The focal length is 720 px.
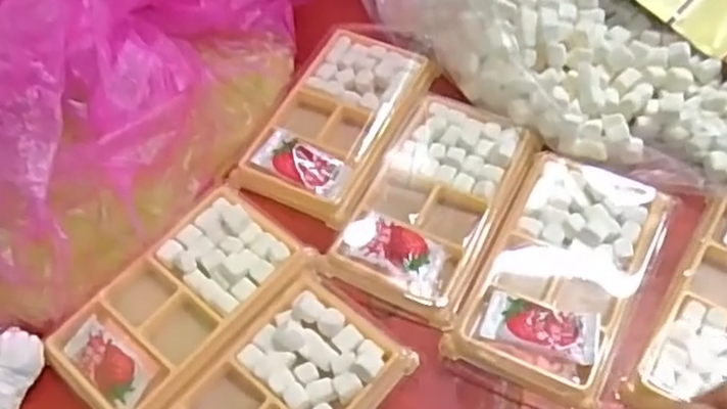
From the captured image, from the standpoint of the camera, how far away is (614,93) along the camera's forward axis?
0.432m

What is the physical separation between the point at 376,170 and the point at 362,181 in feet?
0.037

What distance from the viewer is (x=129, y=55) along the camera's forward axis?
0.416 meters

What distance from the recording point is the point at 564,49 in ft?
1.445

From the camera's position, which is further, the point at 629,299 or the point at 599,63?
the point at 599,63

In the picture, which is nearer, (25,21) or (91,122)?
(25,21)

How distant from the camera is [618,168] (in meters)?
0.422

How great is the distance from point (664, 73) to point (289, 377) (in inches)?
11.26

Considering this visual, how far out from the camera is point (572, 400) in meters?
0.351

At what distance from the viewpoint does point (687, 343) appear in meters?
0.359

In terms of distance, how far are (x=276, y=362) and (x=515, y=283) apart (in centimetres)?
13.2

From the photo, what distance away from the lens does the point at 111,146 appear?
1.299 feet

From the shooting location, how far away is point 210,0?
0.456 metres

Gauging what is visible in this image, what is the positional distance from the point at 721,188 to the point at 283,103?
26.2 cm

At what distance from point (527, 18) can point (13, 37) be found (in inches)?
11.42

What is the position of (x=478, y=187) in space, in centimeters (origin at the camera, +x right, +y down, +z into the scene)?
(6.6, -1.0, 41.8)

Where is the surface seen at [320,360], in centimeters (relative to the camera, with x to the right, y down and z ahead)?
(-2.2, 7.9, 36.6)

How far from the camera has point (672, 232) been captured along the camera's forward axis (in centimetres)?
39.9

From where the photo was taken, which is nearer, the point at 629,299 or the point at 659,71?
the point at 629,299

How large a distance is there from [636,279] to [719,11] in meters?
0.192

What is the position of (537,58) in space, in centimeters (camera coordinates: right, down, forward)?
(10.6, -8.9, 44.0)
